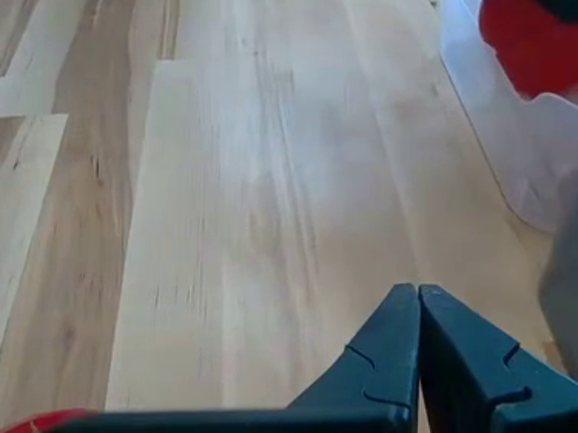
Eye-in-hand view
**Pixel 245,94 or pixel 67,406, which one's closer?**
Pixel 67,406

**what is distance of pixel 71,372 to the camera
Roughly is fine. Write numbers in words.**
Twenty-one centimetres

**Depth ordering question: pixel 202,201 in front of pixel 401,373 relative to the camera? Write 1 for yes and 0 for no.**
0

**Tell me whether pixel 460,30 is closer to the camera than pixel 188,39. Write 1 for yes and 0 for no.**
1

